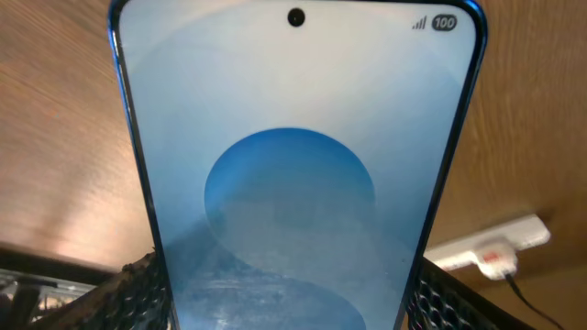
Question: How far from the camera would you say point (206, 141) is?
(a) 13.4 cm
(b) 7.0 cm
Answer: b

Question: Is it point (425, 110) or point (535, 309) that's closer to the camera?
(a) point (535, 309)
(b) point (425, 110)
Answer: b

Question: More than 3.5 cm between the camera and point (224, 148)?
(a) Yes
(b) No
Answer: a

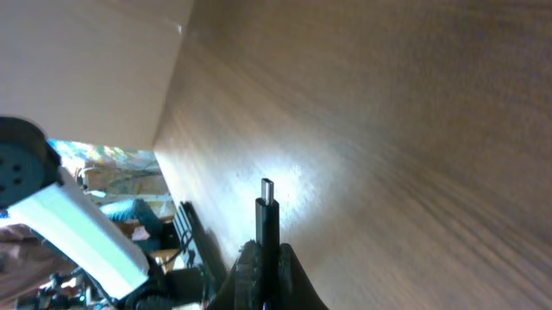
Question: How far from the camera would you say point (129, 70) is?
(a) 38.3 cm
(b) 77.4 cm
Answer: b

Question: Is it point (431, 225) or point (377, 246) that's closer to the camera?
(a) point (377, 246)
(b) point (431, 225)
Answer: b

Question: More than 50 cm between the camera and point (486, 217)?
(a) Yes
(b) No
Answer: b

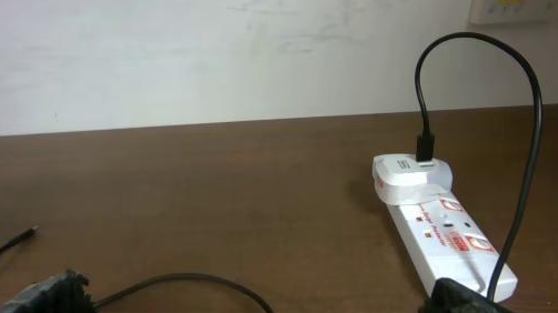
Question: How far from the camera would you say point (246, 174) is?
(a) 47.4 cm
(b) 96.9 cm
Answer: a

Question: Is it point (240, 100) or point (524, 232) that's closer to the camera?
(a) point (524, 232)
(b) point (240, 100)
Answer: a

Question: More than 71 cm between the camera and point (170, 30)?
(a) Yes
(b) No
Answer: b

